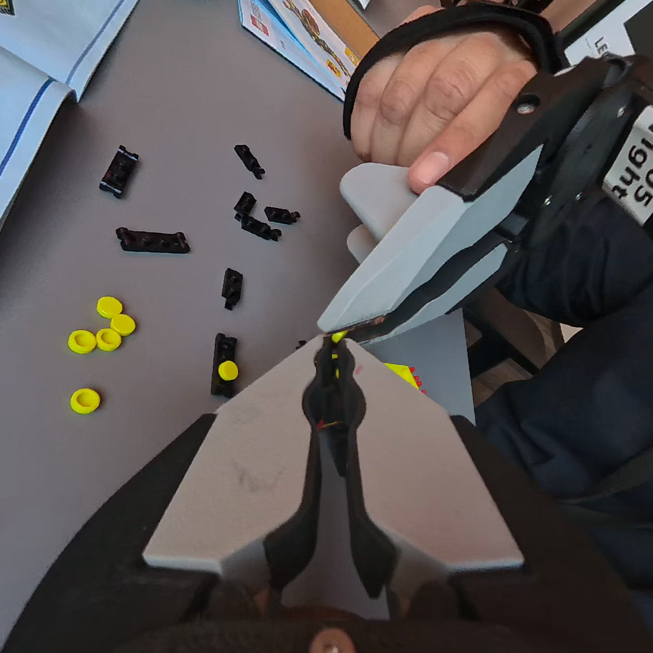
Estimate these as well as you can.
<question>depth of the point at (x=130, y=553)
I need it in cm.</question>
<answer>6.2</answer>
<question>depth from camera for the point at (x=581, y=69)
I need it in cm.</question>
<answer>14.9</answer>
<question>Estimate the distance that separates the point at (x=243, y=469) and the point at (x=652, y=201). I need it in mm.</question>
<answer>205</answer>
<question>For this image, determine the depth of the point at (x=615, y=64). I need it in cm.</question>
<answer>16.1</answer>
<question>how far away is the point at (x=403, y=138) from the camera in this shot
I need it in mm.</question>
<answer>192</answer>
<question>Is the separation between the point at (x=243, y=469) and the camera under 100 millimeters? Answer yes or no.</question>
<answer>yes</answer>
